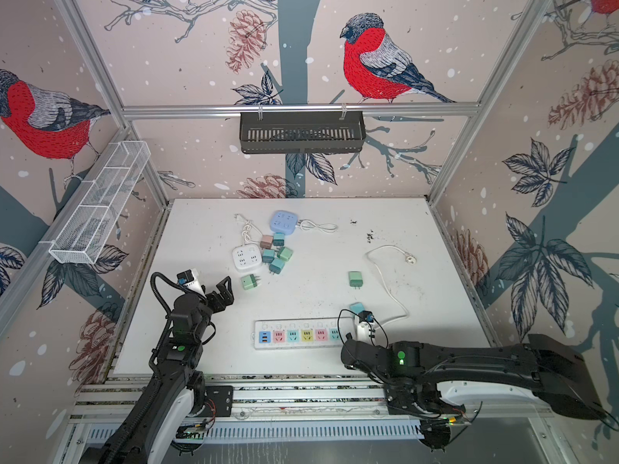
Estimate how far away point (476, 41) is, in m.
0.812
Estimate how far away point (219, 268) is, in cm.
102.2
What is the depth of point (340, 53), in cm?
84.7
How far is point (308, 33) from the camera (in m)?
0.805
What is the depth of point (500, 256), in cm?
86.8
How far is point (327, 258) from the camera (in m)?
1.047
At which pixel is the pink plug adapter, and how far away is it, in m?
(267, 239), 1.079 m
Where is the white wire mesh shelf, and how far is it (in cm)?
(82, 237), 71.9 cm
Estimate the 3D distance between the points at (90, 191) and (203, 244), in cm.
42.5
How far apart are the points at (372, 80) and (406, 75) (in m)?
0.105
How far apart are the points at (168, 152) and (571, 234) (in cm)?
123.5
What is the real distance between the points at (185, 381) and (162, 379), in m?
0.057
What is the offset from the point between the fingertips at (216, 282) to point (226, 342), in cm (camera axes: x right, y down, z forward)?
3.0, 18.1, -0.3
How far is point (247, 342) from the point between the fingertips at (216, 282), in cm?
20.2
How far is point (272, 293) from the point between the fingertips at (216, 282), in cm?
20.9
